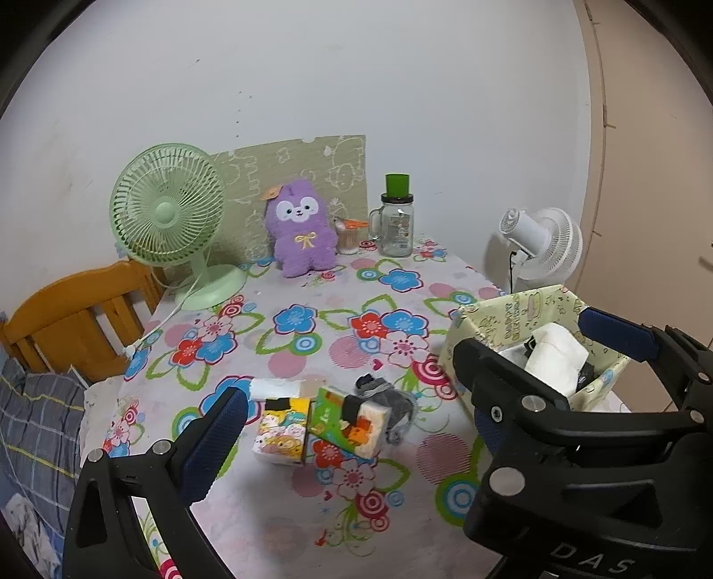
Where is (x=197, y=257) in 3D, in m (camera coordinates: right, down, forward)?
(-0.329, -0.110, 0.482)

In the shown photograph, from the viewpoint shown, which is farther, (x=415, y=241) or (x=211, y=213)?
(x=415, y=241)

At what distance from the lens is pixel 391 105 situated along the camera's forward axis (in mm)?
541

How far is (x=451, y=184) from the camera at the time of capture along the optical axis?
710 millimetres

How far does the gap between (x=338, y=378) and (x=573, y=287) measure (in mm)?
1316

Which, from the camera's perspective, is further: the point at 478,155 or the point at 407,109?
the point at 478,155

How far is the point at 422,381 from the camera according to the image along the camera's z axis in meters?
0.325

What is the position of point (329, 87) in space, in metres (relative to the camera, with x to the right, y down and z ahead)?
(-0.069, -0.520, 0.476)

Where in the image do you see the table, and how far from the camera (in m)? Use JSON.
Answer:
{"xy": [276, 498], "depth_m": 0.208}

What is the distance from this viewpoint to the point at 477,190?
745mm

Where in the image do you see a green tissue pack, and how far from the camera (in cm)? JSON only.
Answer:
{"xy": [349, 423], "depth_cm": 24.0}

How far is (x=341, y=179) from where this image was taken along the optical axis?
0.619 meters

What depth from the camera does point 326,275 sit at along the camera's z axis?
0.562m

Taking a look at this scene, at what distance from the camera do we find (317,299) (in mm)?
484

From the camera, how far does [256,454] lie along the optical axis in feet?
0.745

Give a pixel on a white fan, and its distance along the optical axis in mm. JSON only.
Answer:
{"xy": [542, 247], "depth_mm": 689}

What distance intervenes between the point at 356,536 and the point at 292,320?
332 mm

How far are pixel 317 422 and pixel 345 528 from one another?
4.34 inches

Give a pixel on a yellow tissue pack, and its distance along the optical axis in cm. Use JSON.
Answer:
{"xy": [282, 431], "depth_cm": 24.5}

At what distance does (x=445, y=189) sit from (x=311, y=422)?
0.718 meters

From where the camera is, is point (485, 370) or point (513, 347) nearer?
point (485, 370)

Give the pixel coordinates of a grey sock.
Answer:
(392,403)
